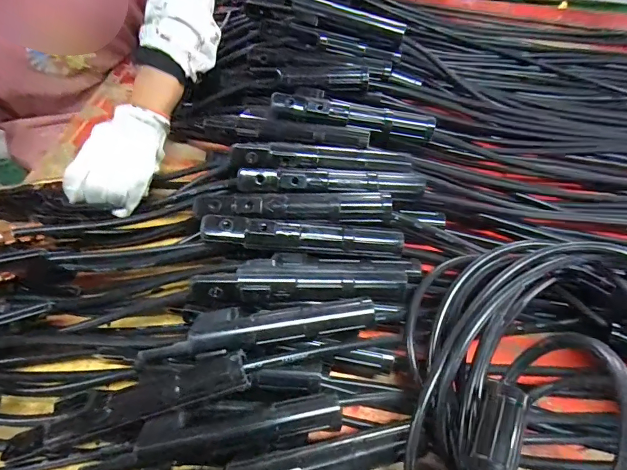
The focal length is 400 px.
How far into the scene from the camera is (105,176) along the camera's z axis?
1.453ft

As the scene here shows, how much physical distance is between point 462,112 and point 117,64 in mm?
593

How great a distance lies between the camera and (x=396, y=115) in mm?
479

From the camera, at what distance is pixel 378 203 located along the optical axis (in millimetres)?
393

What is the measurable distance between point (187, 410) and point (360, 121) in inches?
13.94

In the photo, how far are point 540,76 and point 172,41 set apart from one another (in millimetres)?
609

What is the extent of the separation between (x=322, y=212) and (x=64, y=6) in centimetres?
60.0

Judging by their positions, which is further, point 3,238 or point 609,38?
point 609,38

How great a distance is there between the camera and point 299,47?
1.789 feet

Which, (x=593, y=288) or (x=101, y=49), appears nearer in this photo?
(x=593, y=288)

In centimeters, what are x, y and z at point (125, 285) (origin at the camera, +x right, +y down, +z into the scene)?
(-19.0, 5.1, 40.2)

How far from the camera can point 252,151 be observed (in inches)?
16.74

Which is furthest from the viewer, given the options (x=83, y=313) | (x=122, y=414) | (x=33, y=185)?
(x=33, y=185)

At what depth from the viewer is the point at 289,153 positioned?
42.3 centimetres

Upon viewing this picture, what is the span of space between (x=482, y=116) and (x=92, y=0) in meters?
0.67

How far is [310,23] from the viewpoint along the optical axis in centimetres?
54.8

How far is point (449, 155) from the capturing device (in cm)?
56.5

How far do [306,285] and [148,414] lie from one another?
15.8cm

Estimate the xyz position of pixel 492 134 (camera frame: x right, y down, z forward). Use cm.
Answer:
(27.0, -15.1, 61.6)

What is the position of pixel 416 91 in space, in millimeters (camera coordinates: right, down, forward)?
(148, -207, 585)

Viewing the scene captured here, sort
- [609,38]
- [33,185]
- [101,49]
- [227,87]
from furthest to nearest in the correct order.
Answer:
[609,38]
[101,49]
[227,87]
[33,185]

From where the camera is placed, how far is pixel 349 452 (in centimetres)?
30.2

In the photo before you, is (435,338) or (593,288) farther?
(593,288)
